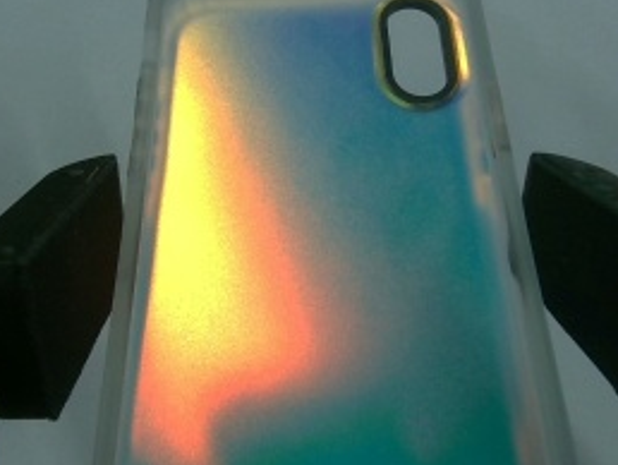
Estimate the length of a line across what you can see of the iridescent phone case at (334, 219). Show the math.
Actual size ≈ 6.7 cm
Edges: (125, 219), (523, 219)
Apparent size = 523 - 125 = 398 px
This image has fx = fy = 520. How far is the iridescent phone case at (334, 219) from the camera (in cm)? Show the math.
Distance = focal length * actual size / apparent size = 520 * 6.7 / 398 = 8.8 cm
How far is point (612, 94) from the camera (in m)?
0.168
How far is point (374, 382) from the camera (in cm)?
7.7
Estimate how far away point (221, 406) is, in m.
0.074
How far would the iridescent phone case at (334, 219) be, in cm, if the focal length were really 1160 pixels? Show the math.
Distance = focal length * actual size / apparent size = 1160 * 6.7 / 398 = 19.5 cm
